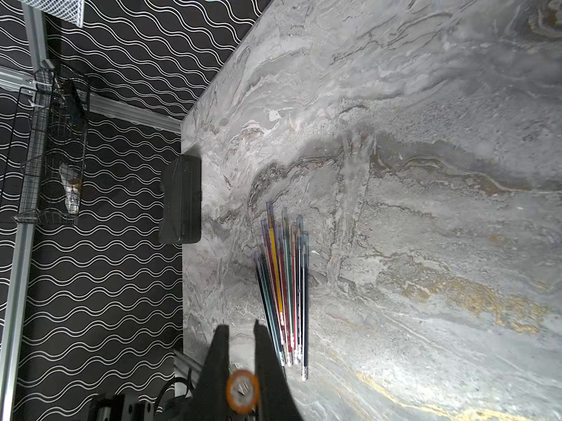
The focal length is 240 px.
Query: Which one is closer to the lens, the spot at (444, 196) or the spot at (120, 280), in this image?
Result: The spot at (444, 196).
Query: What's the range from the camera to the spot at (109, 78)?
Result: About 619 millimeters.
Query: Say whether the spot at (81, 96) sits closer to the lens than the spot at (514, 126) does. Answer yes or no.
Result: No.
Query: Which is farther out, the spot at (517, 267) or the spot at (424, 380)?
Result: The spot at (424, 380).
